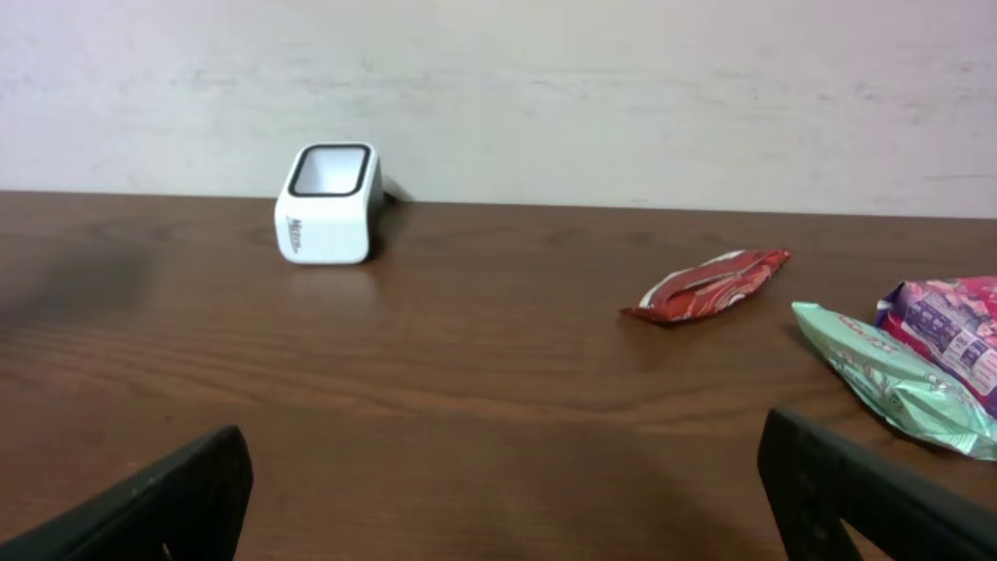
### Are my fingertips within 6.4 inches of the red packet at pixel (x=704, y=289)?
nope

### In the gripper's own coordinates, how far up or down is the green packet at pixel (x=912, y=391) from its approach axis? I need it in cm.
down by 10.0

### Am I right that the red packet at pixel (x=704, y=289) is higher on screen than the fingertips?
yep

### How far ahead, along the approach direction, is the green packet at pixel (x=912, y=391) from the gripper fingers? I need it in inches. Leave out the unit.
6.1

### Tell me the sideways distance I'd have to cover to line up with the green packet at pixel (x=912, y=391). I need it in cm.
right by 22.9

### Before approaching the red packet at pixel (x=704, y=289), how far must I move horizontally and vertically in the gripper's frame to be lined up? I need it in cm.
right by 16.7, down by 10.4

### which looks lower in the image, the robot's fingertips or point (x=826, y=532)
point (x=826, y=532)

